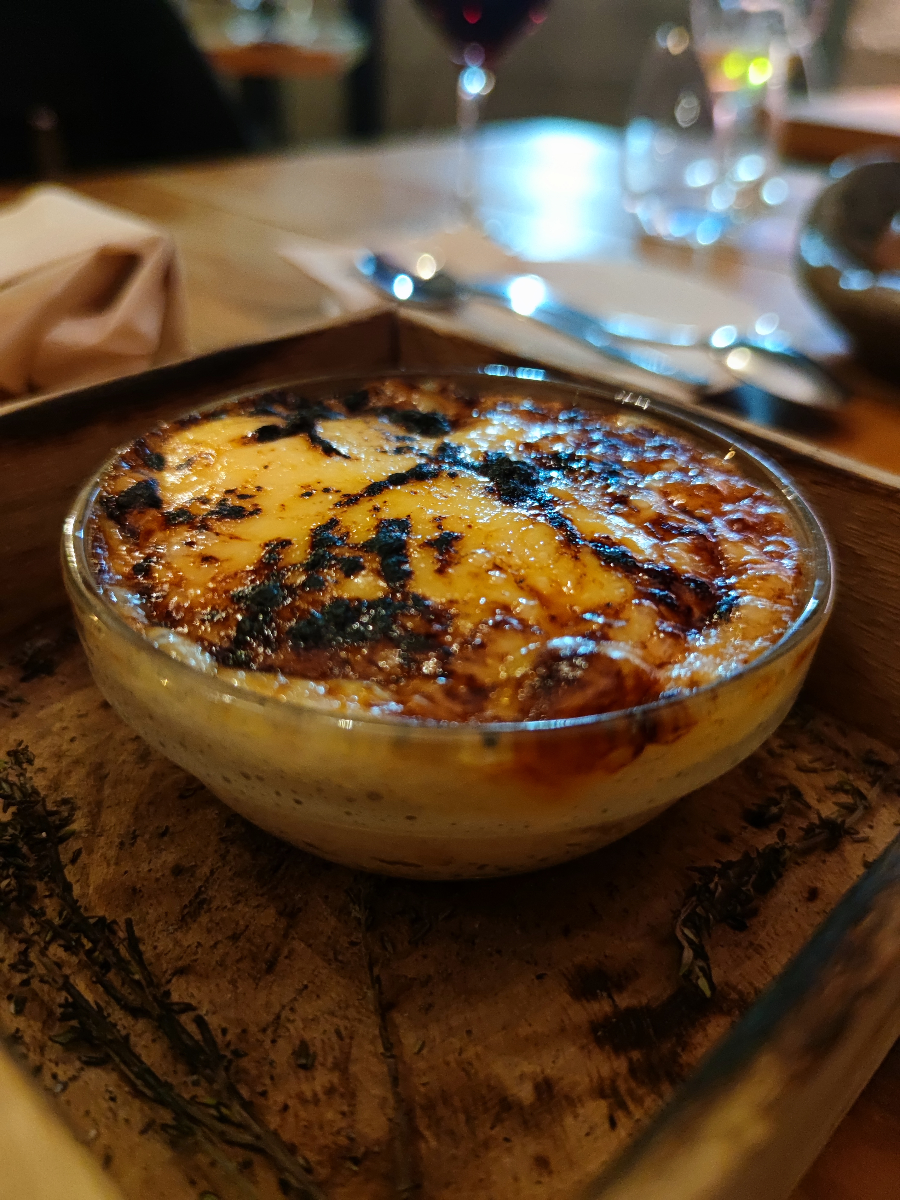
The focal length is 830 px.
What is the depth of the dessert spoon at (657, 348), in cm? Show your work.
Opposite edges: (376, 253), (839, 410)
Real span across the view ≈ 19.3 cm
Span in the image = sqrt((839 - 376)^2 + (410 - 253)^2) = 489 px
Depth = focal length * real span / span in the image = 830 * 19.3 / 489 = 32.8 cm
